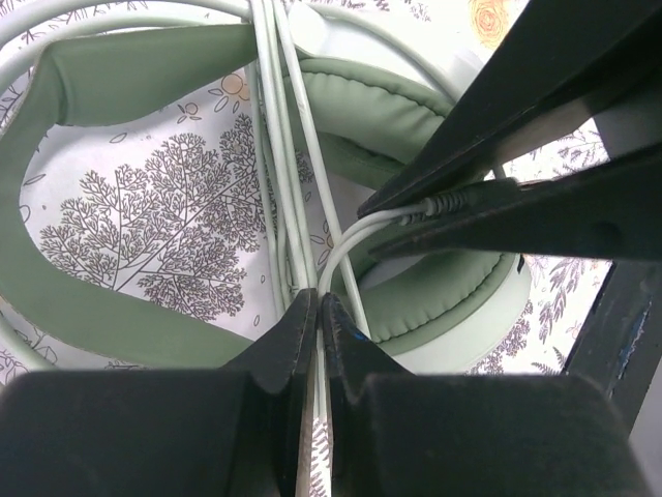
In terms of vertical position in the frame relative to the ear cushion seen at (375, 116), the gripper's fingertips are further down.
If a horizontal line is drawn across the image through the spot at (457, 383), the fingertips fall above it.
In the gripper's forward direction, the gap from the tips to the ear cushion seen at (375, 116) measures 3.9 cm.
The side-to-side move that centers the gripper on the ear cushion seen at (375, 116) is 1.9 cm to the right.
